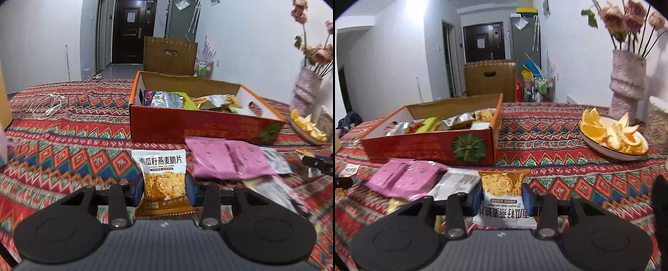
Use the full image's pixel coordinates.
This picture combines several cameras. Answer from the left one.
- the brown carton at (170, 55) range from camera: 39.7 in
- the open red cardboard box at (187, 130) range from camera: 10.0 in
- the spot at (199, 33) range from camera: 85.9 in
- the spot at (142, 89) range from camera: 14.9 in
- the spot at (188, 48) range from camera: 39.5 in
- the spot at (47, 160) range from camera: 7.8 in
